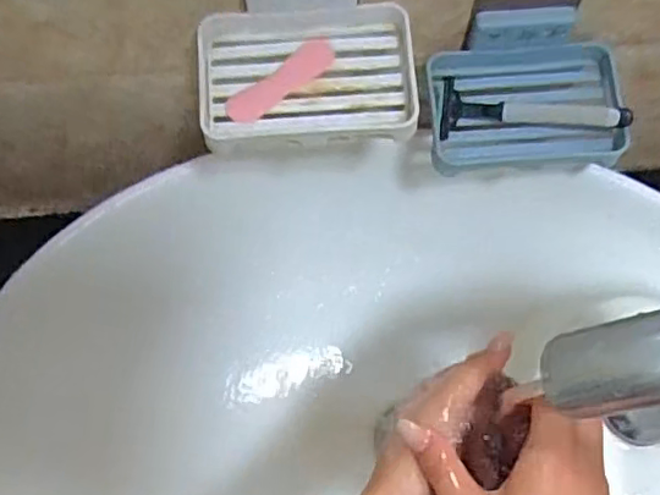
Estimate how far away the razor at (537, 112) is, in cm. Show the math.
Edges: (442, 110), (631, 110)
Actual size parallel to the image plane ~ 12.4 cm
Size in the image = 631 - 442 = 189 px
Focal length ~ 700 px
Depth = focal length * actual size / size in the image = 700 * 12.4 / 189 = 45.9 cm
